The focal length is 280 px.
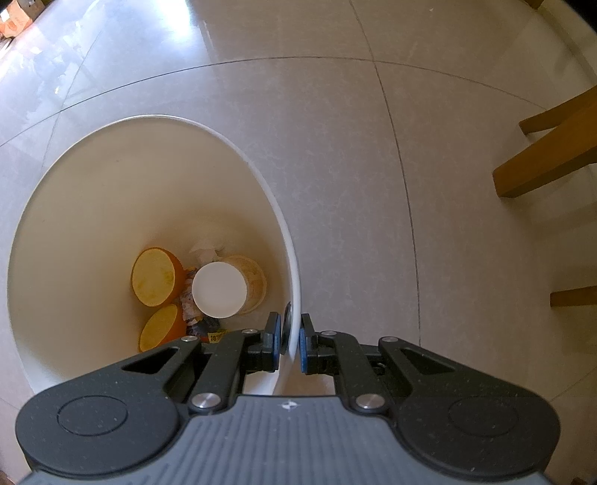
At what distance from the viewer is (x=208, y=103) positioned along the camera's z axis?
40.2cm

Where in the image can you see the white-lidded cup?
(224, 285)

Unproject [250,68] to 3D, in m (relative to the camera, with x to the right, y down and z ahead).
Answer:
(-0.087, -0.359, 0.409)

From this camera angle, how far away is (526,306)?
36.9cm

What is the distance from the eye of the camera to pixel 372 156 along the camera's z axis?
38.6 cm

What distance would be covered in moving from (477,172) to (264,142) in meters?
0.364

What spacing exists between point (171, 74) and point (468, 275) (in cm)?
64.7

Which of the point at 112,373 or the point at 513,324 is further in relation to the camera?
the point at 513,324

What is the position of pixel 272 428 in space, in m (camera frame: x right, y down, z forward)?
(-0.005, 0.034, 0.050)

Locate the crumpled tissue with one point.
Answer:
(209, 247)

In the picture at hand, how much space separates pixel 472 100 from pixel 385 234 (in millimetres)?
381

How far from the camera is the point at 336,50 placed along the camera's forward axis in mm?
415

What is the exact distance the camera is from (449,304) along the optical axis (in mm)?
363

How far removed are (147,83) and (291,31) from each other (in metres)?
0.314

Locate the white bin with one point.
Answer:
(149, 178)

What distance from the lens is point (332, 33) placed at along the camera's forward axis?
42.2cm

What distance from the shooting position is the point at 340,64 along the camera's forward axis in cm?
41.1

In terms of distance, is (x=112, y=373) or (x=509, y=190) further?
(x=509, y=190)

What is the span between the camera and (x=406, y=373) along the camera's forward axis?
0.232 ft
